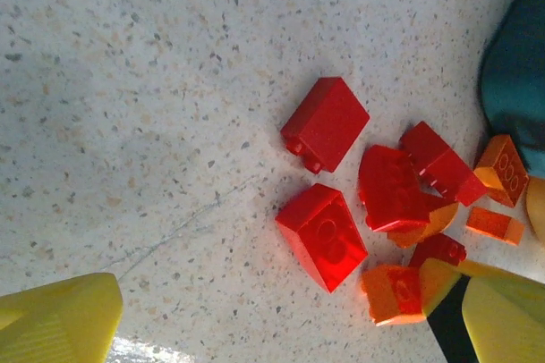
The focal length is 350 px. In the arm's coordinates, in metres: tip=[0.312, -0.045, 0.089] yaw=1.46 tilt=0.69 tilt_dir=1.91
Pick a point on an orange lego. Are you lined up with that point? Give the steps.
Orange lego: pixel (499, 169)
Going straight down, the gripper lands at: (187, 214)
Offset right in the picture ≈ 0.236 m
Offset up in the picture ≈ -0.003 m
Picture right, in the arm's axes = (cos(yaw), sin(yaw)) = (cos(1.46), sin(1.46)) = (0.111, 0.994)
Picture up, in the arm's axes = (-sin(yaw), cos(yaw)) = (-0.994, 0.111)
Move = offset right · picture right + offset up · picture up = 0.236 · (0.111, 0.994) + (-0.003) · (-0.994, 0.111) = (0.029, 0.234) m
Target = tip + move = (0.312, -0.045) + (0.029, 0.234) = (0.341, 0.189) m
Length of the move = √(0.029² + 0.234²) = 0.236 m
Lined up (within 0.02 m)? 0.236 ≥ 0.02, so no
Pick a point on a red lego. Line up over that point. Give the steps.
Red lego: pixel (328, 120)
Going straight down, the gripper lands at: (187, 214)
Offset right in the picture ≈ 0.067 m
Offset up in the picture ≈ 0.040 m
Picture right, in the arm's axes = (cos(yaw), sin(yaw)) = (cos(1.46), sin(1.46)) = (0.111, 0.994)
Picture up, in the arm's axes = (-sin(yaw), cos(yaw)) = (-0.994, 0.111)
Move = offset right · picture right + offset up · picture up = 0.067 · (0.111, 0.994) + 0.040 · (-0.994, 0.111) = (-0.032, 0.071) m
Target = tip + move = (0.312, -0.045) + (-0.032, 0.071) = (0.280, 0.026) m
Length of the move = √((-0.032)² + 0.071²) = 0.078 m
Already lined up (within 0.02 m)? 0.078 ≥ 0.02, so no
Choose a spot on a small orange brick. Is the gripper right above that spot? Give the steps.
Small orange brick: pixel (390, 286)
Going straight down, the gripper lands at: (187, 214)
Offset right in the picture ≈ 0.111 m
Offset up in the picture ≈ -0.061 m
Picture right, in the arm's axes = (cos(yaw), sin(yaw)) = (cos(1.46), sin(1.46)) = (0.111, 0.994)
Picture up, in the arm's axes = (-sin(yaw), cos(yaw)) = (-0.994, 0.111)
Move = offset right · picture right + offset up · picture up = 0.111 · (0.111, 0.994) + (-0.061) · (-0.994, 0.111) = (0.073, 0.104) m
Target = tip + move = (0.312, -0.045) + (0.073, 0.104) = (0.385, 0.059) m
Length of the move = √(0.073² + 0.104²) = 0.127 m
Lined up (within 0.02 m)? 0.127 ≥ 0.02, so no
